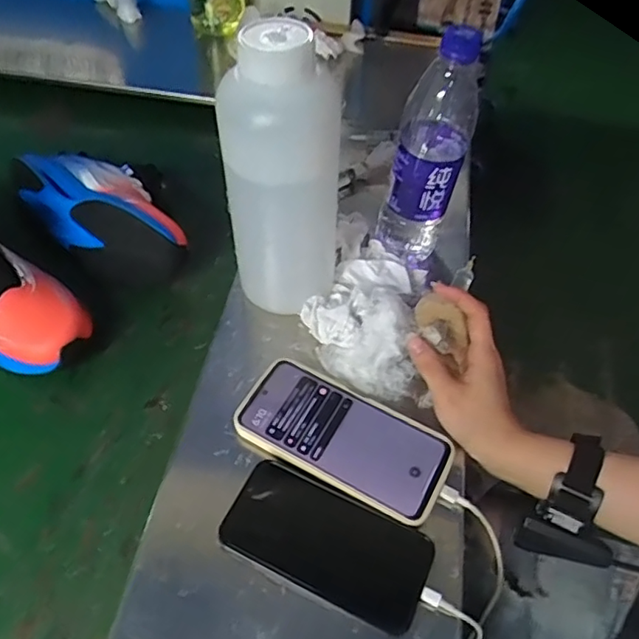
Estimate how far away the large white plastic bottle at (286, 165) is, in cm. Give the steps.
Opposite edges: (278, 16), (278, 314)
Actual span across the line of sight ≈ 24.7 cm
Span in the image = 314 − 16 = 298 px
Focal length ≈ 580 px
Distance from the camera = focal length × actual span / span in the image = 580 × 24.7 / 298 = 48.1 cm
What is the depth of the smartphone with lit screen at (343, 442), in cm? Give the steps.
Opposite edges: (249, 390), (443, 487)
Actual span across the line of sight ≈ 17.8 cm
Span in the image = √((443 − 249)² + (487 − 390)²) = 217 px
Distance from the camera = focal length × actual span / span in the image = 580 × 17.8 / 217 = 47.6 cm
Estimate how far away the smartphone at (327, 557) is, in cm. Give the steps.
Opposite edges: (236, 497), (422, 589)
Actual span across the line of sight ≈ 15.3 cm
Span in the image = √((422 − 236)² + (589 − 497)²) = 208 px
Distance from the camera = focal length × actual span / span in the image = 580 × 15.3 / 208 = 42.7 cm
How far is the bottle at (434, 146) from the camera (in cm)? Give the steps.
Opposite edges: (467, 25), (401, 260)
Actual span across the line of sight ≈ 22.5 cm
Span in the image = √((467 − 401)² + (260 − 25)²) = 244 px
Distance from the camera = focal length × actual span / span in the image = 580 × 22.5 / 244 = 53.5 cm
